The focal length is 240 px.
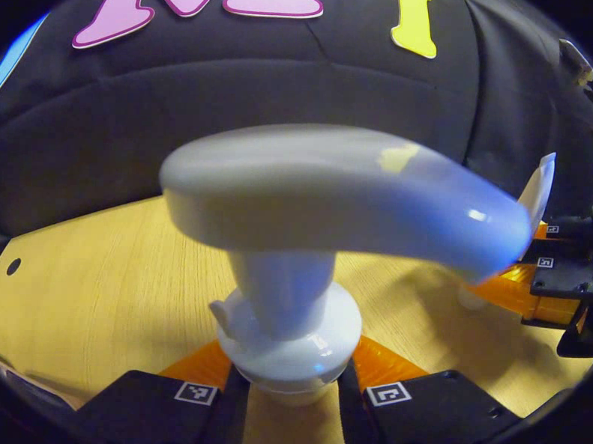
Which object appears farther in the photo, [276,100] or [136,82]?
[276,100]

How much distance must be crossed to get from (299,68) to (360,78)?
0.393 ft

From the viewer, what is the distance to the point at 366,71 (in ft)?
1.117

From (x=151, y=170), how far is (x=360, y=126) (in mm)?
390

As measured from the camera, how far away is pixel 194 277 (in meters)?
0.241

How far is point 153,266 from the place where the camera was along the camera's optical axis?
0.251 m

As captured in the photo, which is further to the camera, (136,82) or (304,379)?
(136,82)

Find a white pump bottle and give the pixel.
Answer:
(295, 246)

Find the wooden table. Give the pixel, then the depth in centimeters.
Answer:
(115,299), 20.3 centimeters

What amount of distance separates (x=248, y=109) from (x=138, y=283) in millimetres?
312

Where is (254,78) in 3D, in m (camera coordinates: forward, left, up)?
(0.295, 0.063, 0.238)

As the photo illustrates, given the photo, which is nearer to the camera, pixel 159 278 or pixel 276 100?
pixel 159 278

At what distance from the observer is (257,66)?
0.280 metres

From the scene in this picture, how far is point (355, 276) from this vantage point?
0.786 feet

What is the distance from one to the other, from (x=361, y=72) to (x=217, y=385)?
1.582ft

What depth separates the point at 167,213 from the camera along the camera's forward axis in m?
0.343

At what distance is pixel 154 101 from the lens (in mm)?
259

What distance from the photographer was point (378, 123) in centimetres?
43.3

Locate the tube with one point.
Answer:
(537,189)

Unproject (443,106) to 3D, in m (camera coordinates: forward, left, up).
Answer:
(0.458, -0.366, 0.329)
